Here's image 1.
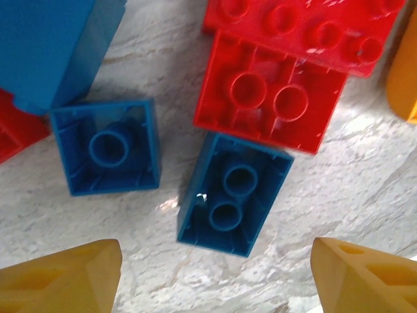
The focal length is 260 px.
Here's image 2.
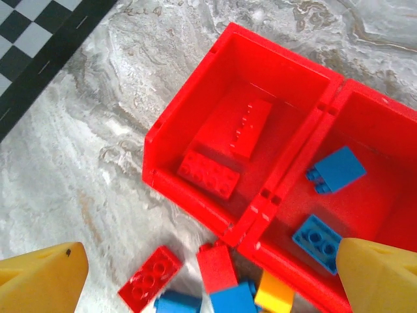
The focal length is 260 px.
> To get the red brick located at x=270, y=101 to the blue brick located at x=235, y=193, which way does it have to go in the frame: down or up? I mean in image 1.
down
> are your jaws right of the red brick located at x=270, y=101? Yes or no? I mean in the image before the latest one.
No.
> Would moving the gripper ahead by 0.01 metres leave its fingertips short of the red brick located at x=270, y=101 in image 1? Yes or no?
Yes.
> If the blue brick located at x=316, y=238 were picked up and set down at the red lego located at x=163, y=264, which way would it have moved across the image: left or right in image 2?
left
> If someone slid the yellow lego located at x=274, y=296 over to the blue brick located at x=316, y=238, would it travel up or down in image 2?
up
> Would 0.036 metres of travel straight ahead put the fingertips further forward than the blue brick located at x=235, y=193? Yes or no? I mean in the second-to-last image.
Yes.
